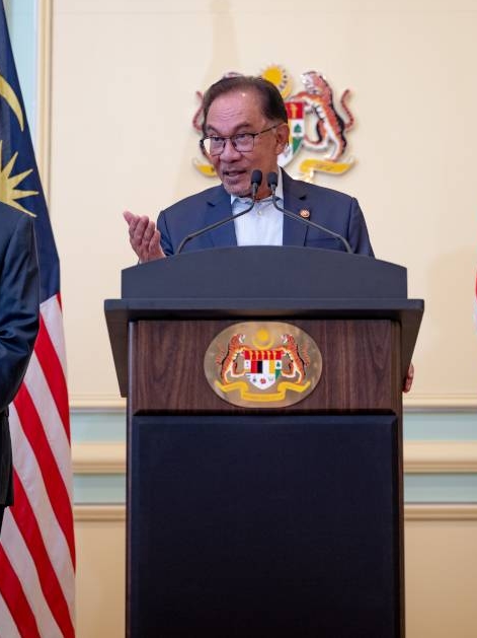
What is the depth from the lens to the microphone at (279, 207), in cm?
232.8
